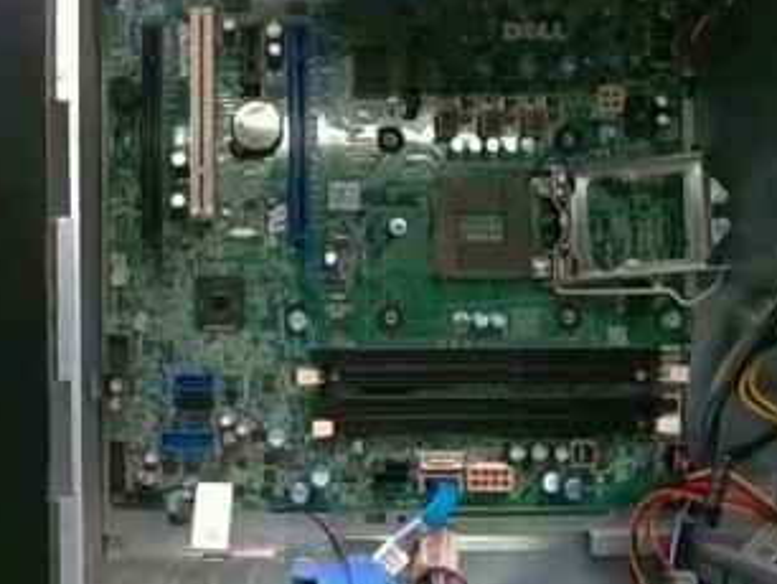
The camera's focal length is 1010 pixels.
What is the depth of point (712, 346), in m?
0.432
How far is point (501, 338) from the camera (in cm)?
42.2
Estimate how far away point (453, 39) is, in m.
0.421
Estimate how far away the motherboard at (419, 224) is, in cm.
40.9
